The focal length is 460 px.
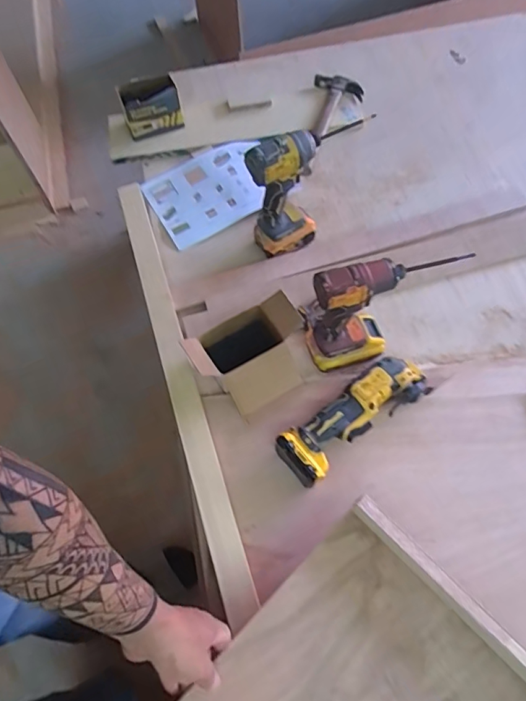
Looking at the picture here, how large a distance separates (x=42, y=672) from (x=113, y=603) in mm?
841

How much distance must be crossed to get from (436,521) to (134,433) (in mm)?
833

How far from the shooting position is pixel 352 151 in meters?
1.056

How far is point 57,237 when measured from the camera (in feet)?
5.562

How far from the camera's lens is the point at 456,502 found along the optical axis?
708mm

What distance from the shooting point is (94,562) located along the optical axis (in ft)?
1.278

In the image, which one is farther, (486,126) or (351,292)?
(486,126)

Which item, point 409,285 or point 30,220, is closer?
point 409,285

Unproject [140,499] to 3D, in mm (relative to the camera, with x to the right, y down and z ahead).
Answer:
(-312, 378, 1176)

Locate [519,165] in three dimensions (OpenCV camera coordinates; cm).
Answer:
(56.5, -40.9, 102.0)

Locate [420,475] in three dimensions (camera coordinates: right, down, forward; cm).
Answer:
(24.7, 19.7, 72.6)

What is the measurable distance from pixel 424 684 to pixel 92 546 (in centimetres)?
43.7

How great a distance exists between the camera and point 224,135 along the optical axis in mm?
1150

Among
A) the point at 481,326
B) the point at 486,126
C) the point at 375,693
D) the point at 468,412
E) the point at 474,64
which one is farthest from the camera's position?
the point at 474,64

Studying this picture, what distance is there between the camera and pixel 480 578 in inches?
25.75

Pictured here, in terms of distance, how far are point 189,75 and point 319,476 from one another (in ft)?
3.690

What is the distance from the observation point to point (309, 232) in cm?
91.8

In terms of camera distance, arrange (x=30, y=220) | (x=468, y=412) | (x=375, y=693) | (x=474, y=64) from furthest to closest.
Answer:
(x=30, y=220)
(x=474, y=64)
(x=468, y=412)
(x=375, y=693)

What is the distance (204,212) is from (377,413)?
1.846 feet

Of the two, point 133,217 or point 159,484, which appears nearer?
point 133,217

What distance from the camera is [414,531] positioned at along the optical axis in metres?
0.694

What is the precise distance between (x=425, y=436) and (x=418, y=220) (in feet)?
1.493

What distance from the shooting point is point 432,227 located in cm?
93.9
